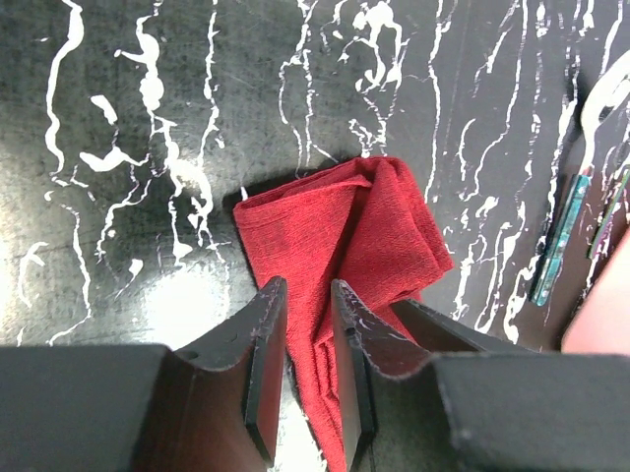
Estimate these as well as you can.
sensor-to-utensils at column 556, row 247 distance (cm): 32.3
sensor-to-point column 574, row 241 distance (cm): 35.1
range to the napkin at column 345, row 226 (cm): 19.7
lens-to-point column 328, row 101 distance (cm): 19.8
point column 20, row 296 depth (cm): 15.4
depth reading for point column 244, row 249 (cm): 19.7
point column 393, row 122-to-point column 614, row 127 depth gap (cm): 11.5
